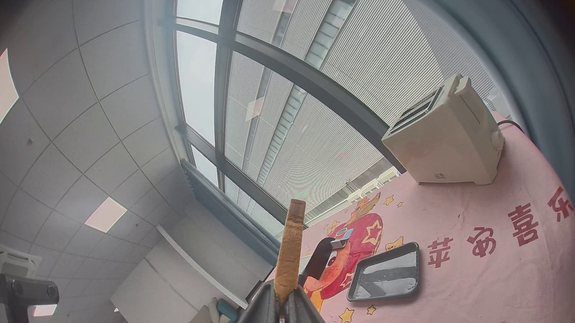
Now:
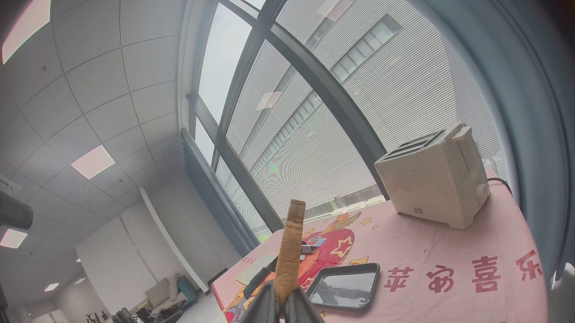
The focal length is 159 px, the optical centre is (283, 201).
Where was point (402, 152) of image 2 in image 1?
[407, 121]
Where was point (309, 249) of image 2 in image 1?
[339, 243]
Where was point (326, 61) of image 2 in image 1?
[297, 53]
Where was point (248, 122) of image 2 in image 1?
[242, 135]
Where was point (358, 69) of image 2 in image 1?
[330, 51]
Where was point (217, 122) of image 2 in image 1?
[212, 144]
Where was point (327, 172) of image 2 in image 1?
[334, 161]
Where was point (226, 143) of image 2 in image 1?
[227, 162]
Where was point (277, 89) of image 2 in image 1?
[259, 95]
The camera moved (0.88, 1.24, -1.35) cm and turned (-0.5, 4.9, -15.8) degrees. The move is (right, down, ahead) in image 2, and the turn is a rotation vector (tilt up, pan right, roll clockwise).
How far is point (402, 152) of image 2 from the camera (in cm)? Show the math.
Same point in image 1: (407, 121)
Lens distortion: too large to triangulate
Estimated depth ≈ 27.7 cm
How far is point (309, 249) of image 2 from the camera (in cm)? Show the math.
Same point in image 1: (339, 243)
Lens distortion: small
Corrected for the turn = (339, 243) rotated by (0.5, -4.9, 15.8) degrees = (311, 252)
Parallax in y = 252 - 249 = 3 px, too small to triangulate
Estimated depth ≈ 52.4 cm
